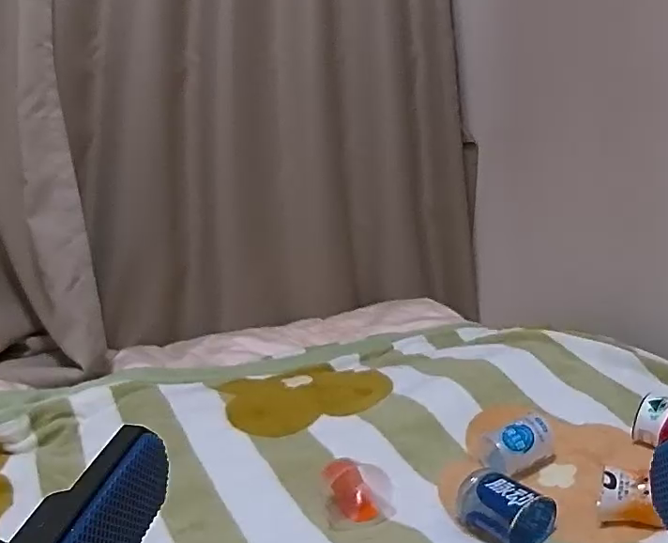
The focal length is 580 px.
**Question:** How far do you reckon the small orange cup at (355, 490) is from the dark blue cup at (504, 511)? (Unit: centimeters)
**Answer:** 16.7 cm

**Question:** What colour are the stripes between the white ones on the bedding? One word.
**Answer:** Green

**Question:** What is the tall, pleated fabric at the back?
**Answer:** A curtain

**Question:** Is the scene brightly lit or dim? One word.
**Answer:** Dim

